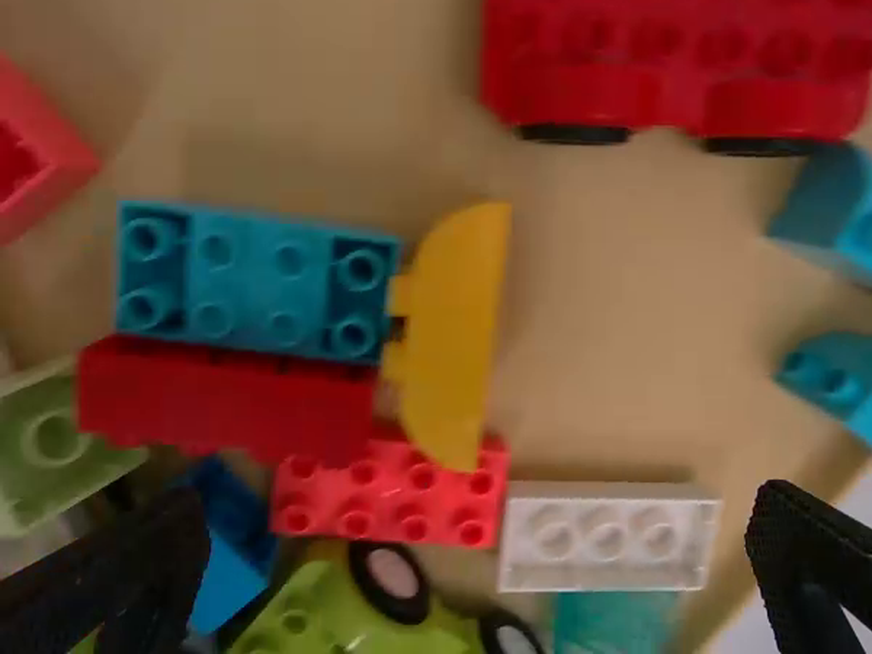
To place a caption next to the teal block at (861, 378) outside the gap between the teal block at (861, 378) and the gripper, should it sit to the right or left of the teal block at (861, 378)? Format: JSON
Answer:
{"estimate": "right"}
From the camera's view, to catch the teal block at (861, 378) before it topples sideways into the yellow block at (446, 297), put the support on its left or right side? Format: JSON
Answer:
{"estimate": "left"}
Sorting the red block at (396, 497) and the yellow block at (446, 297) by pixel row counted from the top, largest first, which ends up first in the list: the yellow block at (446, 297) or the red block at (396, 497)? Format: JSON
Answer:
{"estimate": "the red block"}
